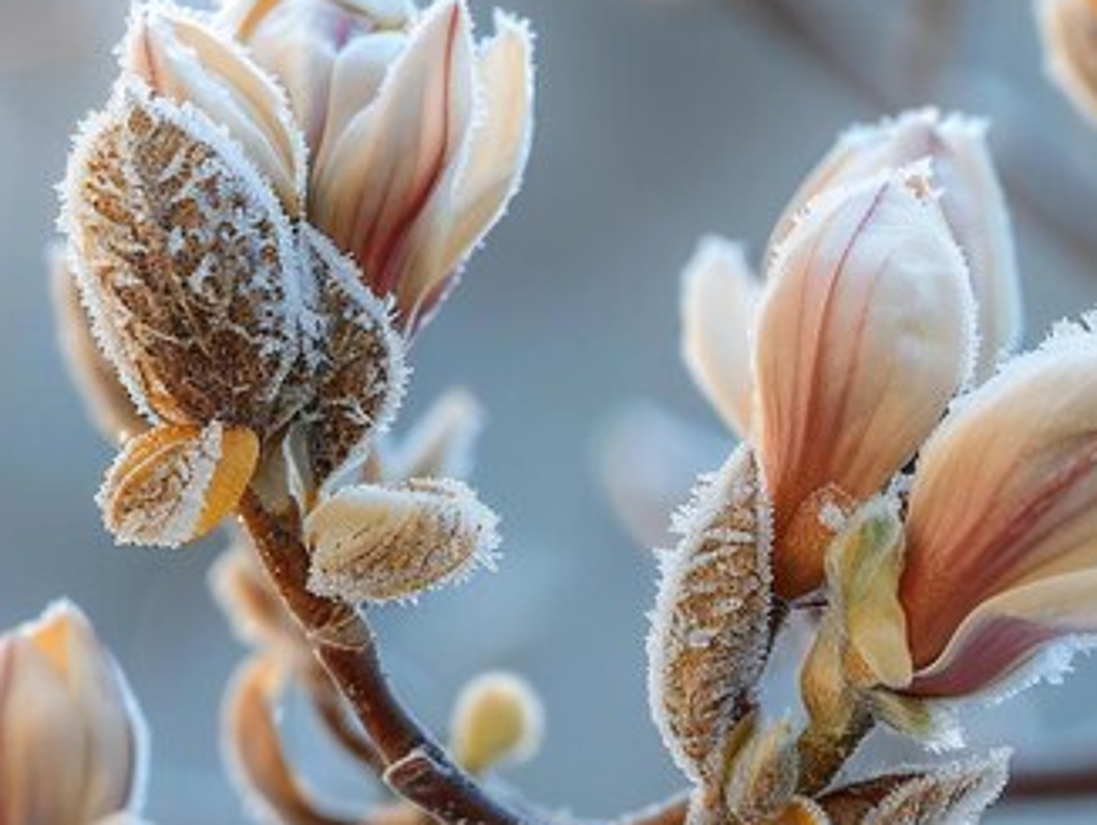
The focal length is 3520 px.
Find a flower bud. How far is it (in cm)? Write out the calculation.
Pixel: (853, 358)
Endpoints: (789, 597), (903, 180)
Size in pixels = √((903 − 789)² + (597 − 180)²) = 432 px
Physical size ≈ 3.0 cm
Depth = focal length × physical size / size in pixels = 3520 × 3.0 / 432 = 24.4 cm
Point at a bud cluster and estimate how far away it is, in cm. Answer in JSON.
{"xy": [927, 496], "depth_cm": 24.7}
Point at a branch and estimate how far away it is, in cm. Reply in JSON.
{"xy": [449, 782], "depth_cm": 24.7}
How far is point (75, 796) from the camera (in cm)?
28.5
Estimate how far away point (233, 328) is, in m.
0.235
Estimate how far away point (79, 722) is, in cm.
28.2
